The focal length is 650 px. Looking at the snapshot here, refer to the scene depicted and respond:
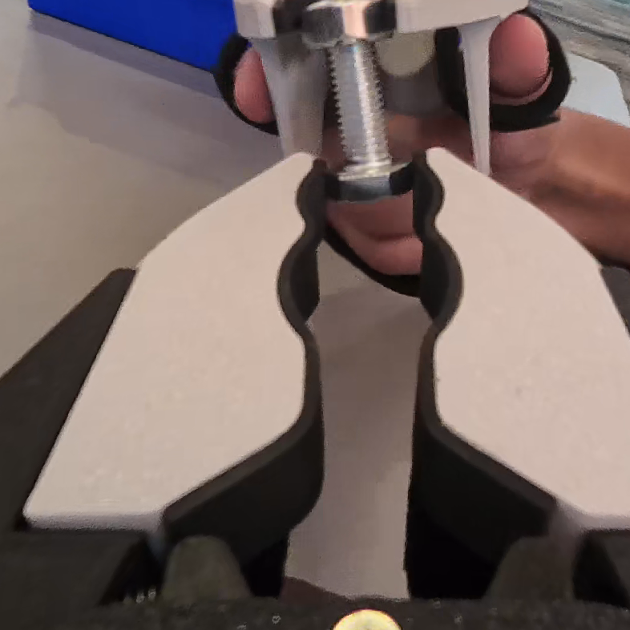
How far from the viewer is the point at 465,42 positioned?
13.2cm

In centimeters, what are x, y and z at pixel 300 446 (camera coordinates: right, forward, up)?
(-0.1, 7.4, -1.3)

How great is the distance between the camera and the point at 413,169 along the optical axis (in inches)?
4.80

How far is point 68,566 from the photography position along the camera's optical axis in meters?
0.066

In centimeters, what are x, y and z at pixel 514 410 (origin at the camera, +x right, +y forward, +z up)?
(2.3, 7.4, -1.0)

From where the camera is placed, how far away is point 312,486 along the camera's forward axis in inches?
3.22

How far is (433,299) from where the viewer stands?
10.5 centimetres

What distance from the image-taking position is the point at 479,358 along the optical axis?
0.080m

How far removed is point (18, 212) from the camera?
293mm

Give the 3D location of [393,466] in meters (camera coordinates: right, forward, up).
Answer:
(0.030, 0.240, -0.051)

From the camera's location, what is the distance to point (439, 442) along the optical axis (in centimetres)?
7.2

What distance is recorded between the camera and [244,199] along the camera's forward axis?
109mm
